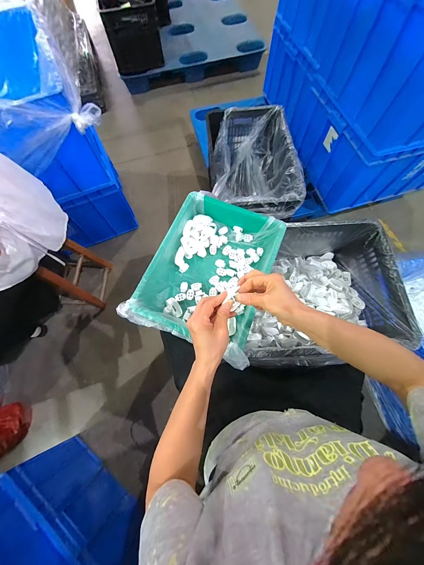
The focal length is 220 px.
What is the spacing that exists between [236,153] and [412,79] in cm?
67.8

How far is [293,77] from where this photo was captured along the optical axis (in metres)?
1.146

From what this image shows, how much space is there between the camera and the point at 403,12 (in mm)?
625

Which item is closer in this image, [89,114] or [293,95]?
[89,114]

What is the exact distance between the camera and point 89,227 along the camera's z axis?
1097 millimetres

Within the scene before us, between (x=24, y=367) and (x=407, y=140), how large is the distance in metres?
1.938

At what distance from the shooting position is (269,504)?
0.699 ft

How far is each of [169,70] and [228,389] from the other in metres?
2.184

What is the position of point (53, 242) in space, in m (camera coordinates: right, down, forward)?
(-0.501, -0.126, 0.683)

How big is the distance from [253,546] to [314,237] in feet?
2.194

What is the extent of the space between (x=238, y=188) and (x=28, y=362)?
1.405 metres

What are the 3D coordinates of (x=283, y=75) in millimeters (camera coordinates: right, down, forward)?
(401, -1159, 1212)

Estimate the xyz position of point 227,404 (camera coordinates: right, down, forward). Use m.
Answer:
(0.035, 0.270, 0.479)

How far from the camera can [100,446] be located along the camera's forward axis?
37.47 inches

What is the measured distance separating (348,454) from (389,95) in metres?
1.053

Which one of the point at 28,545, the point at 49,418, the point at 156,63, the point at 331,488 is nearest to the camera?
the point at 331,488

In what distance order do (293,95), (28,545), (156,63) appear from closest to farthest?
1. (28,545)
2. (293,95)
3. (156,63)

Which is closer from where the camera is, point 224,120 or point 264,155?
point 224,120

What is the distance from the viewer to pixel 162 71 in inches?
62.14

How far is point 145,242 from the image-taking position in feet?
4.435

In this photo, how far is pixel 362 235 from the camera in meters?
0.658

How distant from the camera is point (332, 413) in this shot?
543 mm

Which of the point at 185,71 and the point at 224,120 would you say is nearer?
the point at 224,120
